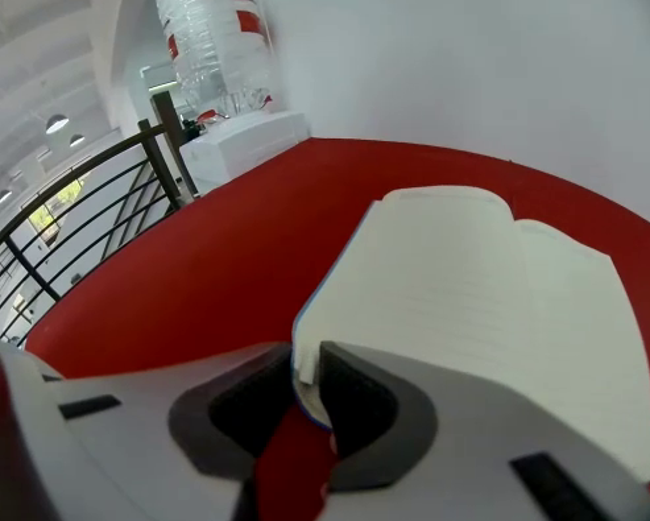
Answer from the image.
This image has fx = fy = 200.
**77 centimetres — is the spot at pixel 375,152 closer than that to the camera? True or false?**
True.

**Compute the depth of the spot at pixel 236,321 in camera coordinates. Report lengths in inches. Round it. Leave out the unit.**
6

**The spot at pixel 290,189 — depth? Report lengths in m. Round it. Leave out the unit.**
0.29

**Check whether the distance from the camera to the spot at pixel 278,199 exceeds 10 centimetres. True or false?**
True.

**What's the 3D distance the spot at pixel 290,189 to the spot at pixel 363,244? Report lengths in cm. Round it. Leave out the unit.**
17

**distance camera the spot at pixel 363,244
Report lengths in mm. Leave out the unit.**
175

